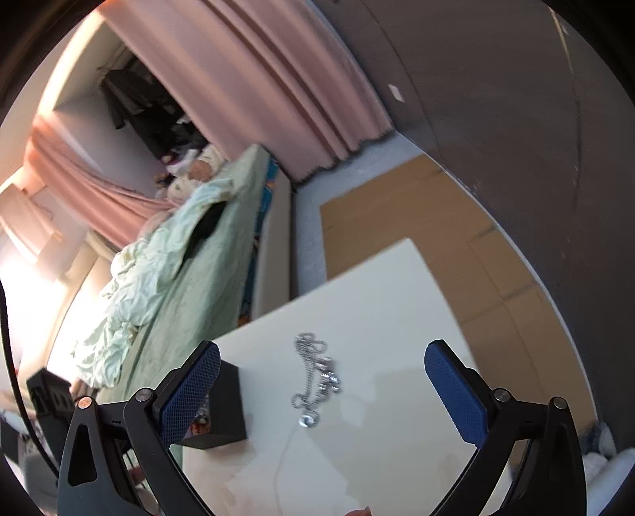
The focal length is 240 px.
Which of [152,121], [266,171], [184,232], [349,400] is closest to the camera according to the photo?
[349,400]

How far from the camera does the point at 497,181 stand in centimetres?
54.1

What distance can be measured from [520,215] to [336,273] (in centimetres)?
71.4

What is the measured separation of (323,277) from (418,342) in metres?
0.81

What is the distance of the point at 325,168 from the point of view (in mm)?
1652

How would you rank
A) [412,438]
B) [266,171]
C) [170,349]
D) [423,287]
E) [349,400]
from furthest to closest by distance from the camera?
1. [266,171]
2. [170,349]
3. [423,287]
4. [349,400]
5. [412,438]

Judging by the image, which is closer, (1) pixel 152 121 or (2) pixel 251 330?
(2) pixel 251 330

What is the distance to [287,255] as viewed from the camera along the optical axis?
1.04 metres

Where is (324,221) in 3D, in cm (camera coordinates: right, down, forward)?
(2.0, -26.6, 125.2)

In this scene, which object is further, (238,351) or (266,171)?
(266,171)

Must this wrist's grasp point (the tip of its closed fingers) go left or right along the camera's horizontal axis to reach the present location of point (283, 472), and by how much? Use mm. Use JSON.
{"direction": "left", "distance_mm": 42}

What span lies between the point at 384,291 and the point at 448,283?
0.52m

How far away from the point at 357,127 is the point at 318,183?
1.519 feet

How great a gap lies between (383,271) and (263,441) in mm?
253

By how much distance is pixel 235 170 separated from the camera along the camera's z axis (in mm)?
1209

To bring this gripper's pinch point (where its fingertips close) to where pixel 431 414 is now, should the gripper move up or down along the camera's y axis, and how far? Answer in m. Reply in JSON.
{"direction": "down", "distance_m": 0.082}

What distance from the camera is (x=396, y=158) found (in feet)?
4.06

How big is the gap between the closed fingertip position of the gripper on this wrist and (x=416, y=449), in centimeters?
13.8

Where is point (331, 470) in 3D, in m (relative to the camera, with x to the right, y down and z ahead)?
(0.010, 0.191, 0.180)

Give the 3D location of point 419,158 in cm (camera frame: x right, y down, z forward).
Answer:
(52.1, -60.1, 111.8)

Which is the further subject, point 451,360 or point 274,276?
point 274,276

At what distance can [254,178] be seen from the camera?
108.0 cm

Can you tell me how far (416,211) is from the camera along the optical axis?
0.93 m

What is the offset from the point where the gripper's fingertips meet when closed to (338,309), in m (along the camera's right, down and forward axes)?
(0.020, 0.008, 0.165)

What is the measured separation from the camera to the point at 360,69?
1.07 metres

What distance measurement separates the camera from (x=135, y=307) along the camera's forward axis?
0.72 meters

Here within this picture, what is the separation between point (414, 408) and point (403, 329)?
0.08 metres
